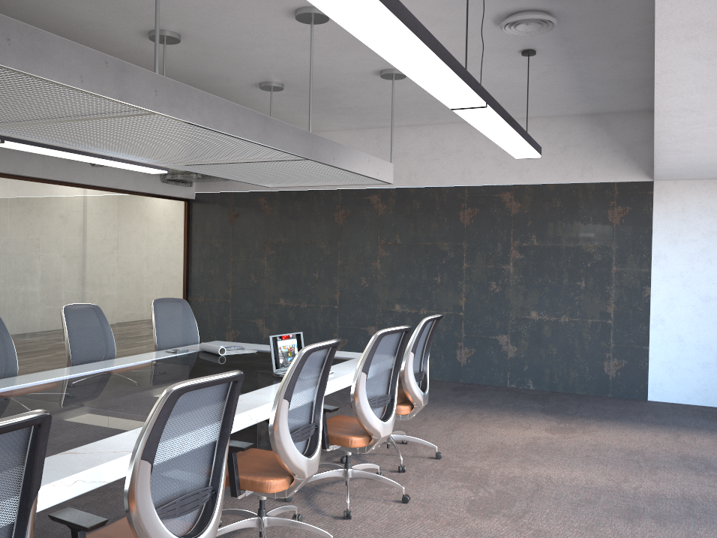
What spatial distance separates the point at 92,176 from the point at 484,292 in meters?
5.18

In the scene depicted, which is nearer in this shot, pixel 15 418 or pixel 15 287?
pixel 15 418

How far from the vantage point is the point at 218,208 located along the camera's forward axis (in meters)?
10.1

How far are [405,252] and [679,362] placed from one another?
3546mm

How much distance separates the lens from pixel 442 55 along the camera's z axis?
2.95 metres

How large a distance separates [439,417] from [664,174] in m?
3.52

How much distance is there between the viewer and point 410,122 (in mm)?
8627

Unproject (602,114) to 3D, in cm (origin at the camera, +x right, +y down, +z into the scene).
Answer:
(290, -183, 790)

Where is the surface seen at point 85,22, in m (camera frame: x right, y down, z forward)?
(-2.09, -1.89, 5.08)

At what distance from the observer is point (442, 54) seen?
2951 mm

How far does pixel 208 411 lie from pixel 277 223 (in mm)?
7269

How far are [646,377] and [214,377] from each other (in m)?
6.66

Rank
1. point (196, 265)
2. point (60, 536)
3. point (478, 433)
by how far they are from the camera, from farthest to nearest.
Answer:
1. point (196, 265)
2. point (478, 433)
3. point (60, 536)

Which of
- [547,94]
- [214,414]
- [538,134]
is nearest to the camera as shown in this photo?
[214,414]

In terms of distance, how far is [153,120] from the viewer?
3604mm

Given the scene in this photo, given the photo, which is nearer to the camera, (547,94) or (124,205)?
(547,94)

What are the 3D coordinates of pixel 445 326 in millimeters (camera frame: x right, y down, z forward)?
(1142, 755, 8698)

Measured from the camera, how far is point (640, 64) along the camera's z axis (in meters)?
5.89

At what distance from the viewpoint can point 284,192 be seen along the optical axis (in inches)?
380

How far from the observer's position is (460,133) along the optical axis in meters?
8.60

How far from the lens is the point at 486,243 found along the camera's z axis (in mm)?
8472

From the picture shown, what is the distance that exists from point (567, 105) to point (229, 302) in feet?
18.2

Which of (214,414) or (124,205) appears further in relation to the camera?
(124,205)
